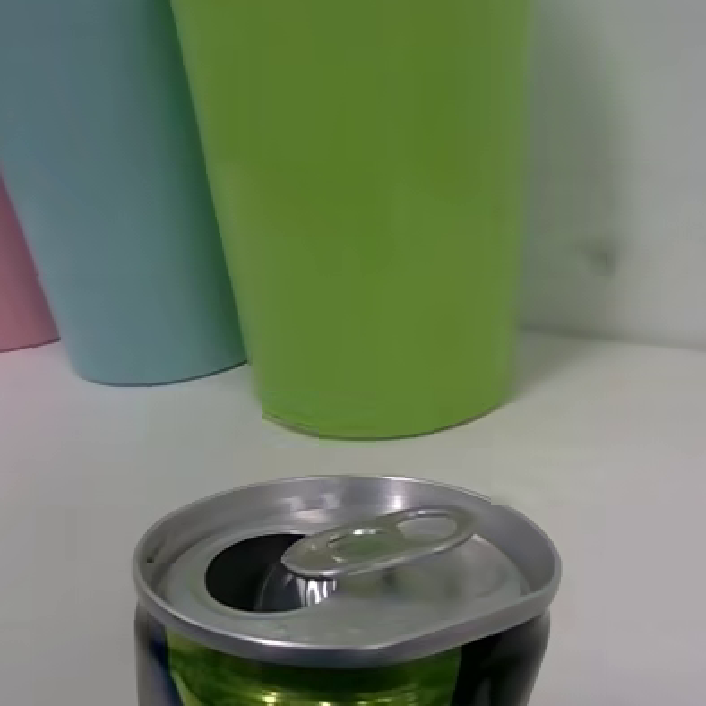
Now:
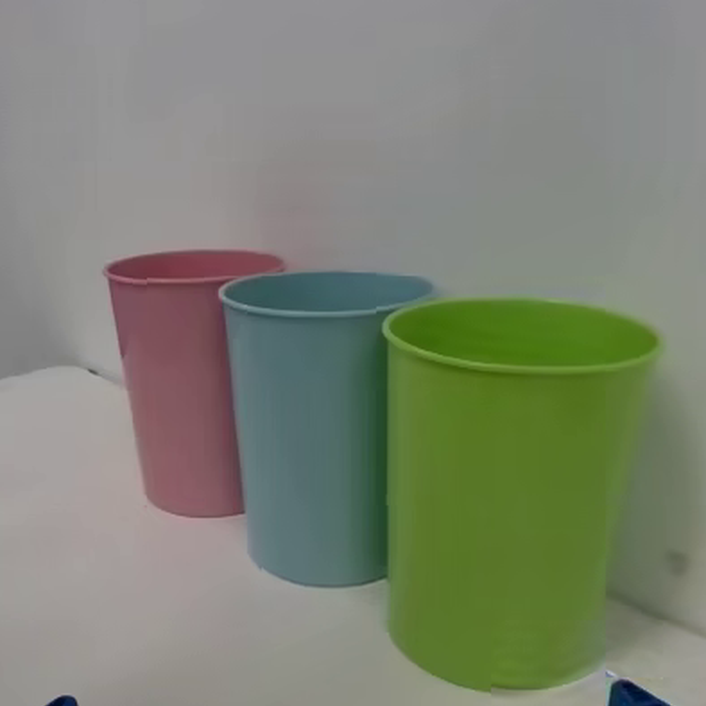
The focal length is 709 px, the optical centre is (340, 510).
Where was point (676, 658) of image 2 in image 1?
[621, 368]
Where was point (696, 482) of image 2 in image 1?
[612, 132]
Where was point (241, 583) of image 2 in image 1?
[62, 399]
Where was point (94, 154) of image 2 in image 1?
out of view
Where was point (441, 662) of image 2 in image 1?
[328, 414]
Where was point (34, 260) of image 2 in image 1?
out of view
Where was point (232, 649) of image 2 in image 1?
[49, 462]
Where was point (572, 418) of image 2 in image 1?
out of view
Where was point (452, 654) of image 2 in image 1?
[339, 398]
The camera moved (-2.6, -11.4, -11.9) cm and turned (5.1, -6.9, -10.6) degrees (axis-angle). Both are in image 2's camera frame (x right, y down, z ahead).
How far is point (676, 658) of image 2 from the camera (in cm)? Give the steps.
Same point in image 1: (621, 368)
Lens distortion: small
With the camera's turn undone = (621, 368) rotated by (-5.1, 6.9, 10.6) degrees = (738, 490)
Parallax in y = 490 - 658 = -168 px
Pixels from centre = 490 - 510 = -20 px
Depth = (focal length · move down - pixels from centre · move ahead) / parallax = (709 · (-11.4) - (-20) · (-11.9)) / (-168) = (-8082.6 - 238) / (-168) = -8320.6 / (-168) = 49.5 cm
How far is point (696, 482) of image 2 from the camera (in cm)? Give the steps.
Same point in image 1: (612, 132)
Lens distortion: too large to triangulate
Estimated depth ≈ 48.0 cm
